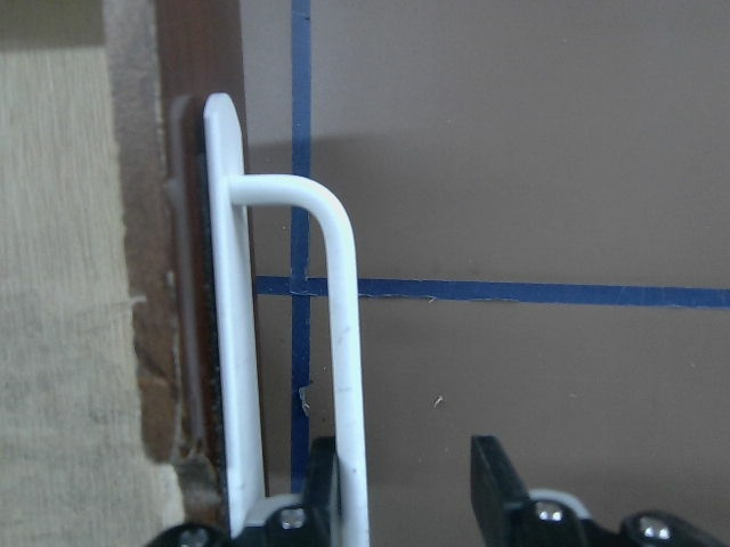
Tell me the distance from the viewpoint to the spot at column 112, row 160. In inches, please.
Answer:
approximately 6.6 in
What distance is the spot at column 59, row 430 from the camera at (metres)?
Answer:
approximately 0.179 m
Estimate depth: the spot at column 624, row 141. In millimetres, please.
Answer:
approximately 260 mm
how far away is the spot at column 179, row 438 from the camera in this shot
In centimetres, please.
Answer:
approximately 11.9 cm
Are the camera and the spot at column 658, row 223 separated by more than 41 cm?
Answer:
no
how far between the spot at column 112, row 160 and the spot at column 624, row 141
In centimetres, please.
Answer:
approximately 22.8 cm
